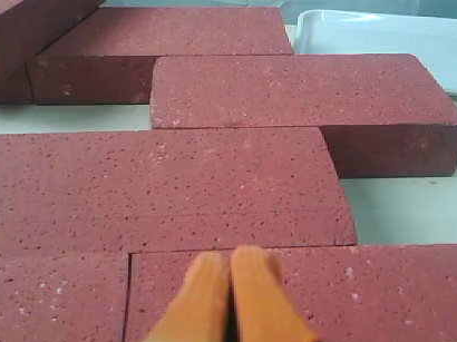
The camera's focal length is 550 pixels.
Report the distance the red brick at [101, 62] lies ahead of the fingertips along the gripper's heading. Report lengths in cm. Use a full sentence.
The remaining forward travel before the fingers are even with the red brick at [101, 62] is 37.9 cm.
how far sideways is the red brick at [101, 62] from the tool tip
Report lengths in cm. Use a full sentence.
The lateral move that lines the hand up with the red brick at [101, 62] is 11.3 cm to the left.
